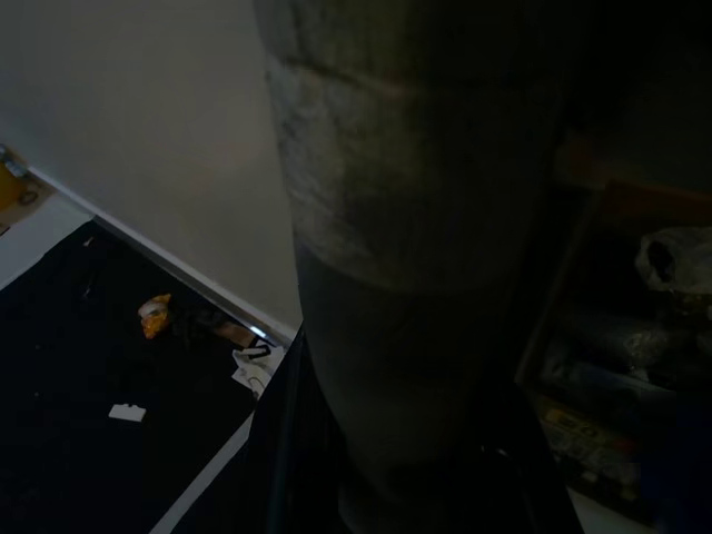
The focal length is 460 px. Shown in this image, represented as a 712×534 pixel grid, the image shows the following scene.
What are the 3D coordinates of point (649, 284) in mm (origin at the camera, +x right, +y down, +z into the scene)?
(441, 28, 687)

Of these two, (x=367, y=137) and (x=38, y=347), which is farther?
(x=38, y=347)

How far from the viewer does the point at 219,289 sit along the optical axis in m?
0.92

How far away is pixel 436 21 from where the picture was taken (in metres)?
0.09

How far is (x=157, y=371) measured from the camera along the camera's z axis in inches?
36.01

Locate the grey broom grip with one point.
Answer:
[412, 279]

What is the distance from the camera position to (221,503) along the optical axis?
746 millimetres

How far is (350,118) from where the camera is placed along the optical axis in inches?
2.57

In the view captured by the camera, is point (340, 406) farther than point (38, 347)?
No

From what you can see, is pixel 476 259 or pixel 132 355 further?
pixel 132 355

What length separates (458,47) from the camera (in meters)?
0.06

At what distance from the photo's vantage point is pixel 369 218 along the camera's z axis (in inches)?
2.68

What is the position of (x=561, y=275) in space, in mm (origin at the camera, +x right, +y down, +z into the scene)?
(324, 16, 727)

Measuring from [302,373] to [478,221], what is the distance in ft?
0.12

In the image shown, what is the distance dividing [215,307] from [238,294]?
0.12m

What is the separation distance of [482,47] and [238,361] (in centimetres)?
87.2

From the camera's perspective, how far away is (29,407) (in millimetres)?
915

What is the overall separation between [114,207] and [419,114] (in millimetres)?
1091
